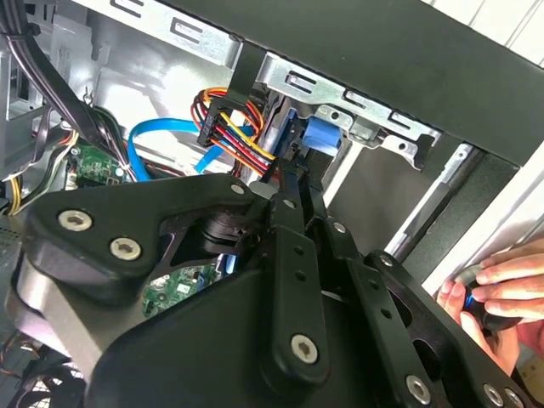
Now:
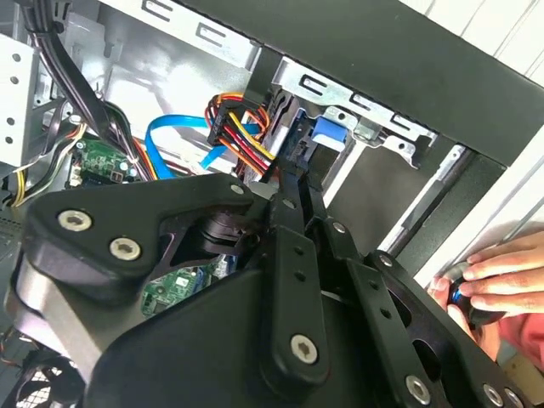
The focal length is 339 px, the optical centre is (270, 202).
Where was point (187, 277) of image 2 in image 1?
[188, 284]
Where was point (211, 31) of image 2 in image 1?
[186, 26]
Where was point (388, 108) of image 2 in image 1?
[385, 105]
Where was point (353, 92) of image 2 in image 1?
[345, 88]
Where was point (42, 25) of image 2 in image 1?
[16, 27]
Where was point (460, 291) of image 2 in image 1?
[473, 296]
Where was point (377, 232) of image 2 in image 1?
[380, 238]
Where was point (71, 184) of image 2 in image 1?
[66, 191]
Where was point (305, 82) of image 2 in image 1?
[292, 80]
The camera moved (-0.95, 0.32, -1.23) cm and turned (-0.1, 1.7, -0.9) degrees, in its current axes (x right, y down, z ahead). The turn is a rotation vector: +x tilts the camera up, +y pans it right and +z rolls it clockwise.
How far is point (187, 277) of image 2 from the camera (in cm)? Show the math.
Same point in image 1: (188, 284)
Lens distortion: small
With the camera's turn undone = (188, 284) rotated by (0.1, -1.7, 0.9) degrees = (176, 283)
Parallax in x = 176 - 187 = -11 px
Pixels from centre = 176 - 270 = -94 px
Depth = (focal length · move right - pixels from centre · move ahead) / parallax = (339 · (-0.95) - (-94) · (-1.23)) / (-11) = (-322.05 - 115.62) / (-11) = -437.67 / (-11) = 39.8 cm
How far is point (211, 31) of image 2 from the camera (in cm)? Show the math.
Same point in image 1: (186, 26)
Lens distortion: small
With the camera's turn undone = (186, 26) rotated by (0.1, -1.7, 0.9) degrees = (178, 22)
Parallax in x = 178 - 211 = -33 px
Pixels from centre = 178 - 270 = -92 px
Depth = (focal length · move right - pixels from centre · move ahead) / parallax = (339 · (-0.95) - (-92) · (-1.23)) / (-33) = (-322.05 - 113.16) / (-33) = -435.21 / (-33) = 13.2 cm
